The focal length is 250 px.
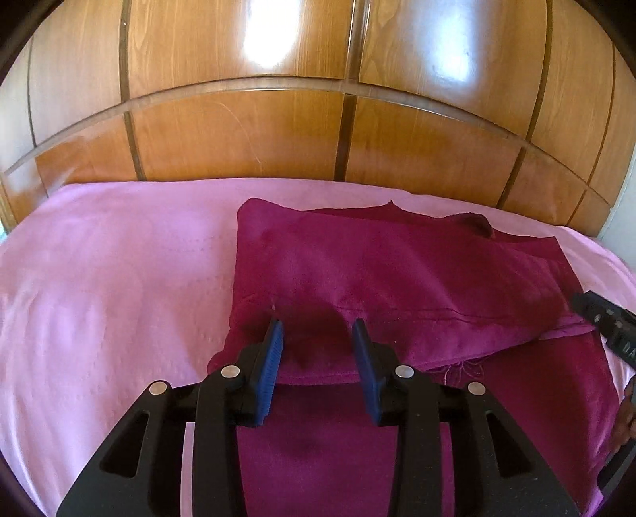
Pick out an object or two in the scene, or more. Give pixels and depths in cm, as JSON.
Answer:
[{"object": "glossy panelled wooden headboard", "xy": [238, 135], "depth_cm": 33.8}, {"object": "pink bed sheet", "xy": [119, 271], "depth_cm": 18.5}, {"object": "dark magenta soft-fabric garment", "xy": [397, 278], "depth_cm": 18.0}]

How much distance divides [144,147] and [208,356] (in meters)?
0.409

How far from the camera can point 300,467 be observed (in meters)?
0.100

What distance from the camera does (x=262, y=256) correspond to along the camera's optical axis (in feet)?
0.588

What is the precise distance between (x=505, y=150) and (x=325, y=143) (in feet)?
1.186

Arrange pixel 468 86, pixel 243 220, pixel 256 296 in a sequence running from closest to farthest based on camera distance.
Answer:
pixel 256 296, pixel 243 220, pixel 468 86

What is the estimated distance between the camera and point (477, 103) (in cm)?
28.6

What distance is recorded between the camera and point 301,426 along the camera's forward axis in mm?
121

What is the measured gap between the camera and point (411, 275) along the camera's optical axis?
0.182m

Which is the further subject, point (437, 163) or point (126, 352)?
point (437, 163)

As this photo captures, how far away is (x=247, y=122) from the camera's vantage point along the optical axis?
12.80 inches

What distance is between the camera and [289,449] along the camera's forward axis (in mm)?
109

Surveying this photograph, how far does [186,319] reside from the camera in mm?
162

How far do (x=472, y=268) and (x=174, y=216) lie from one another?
330 mm

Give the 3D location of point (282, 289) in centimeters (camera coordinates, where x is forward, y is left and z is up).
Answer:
(16.3, 2.5, -1.7)

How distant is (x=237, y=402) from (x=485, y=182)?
21.28 inches

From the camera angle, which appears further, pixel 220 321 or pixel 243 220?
pixel 243 220

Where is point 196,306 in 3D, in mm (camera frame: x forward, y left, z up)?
(172, 96, -33)
